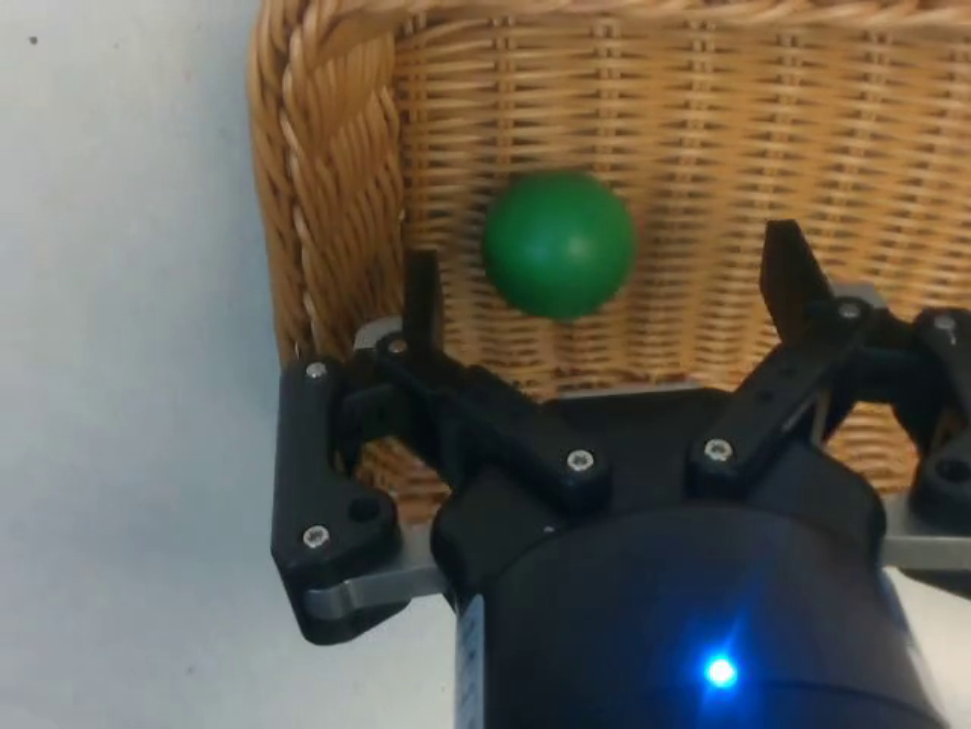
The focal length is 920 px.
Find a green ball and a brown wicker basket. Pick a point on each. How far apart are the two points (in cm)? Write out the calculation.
Green ball: pixel (560, 242), depth: about 25.9 cm
Brown wicker basket: pixel (336, 167), depth: about 24.1 cm
Difference across the image: about 6.2 cm
Depth difference = 25.9 - 24.1 = 1.8 cm
Straight-line distance = sqrt(difference across the image^2 + depth difference^2) = sqrt(6.2^2 + 1.8^2) = 6.5 cm
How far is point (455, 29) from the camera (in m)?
0.25
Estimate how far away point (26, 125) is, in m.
0.28
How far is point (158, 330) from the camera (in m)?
0.33
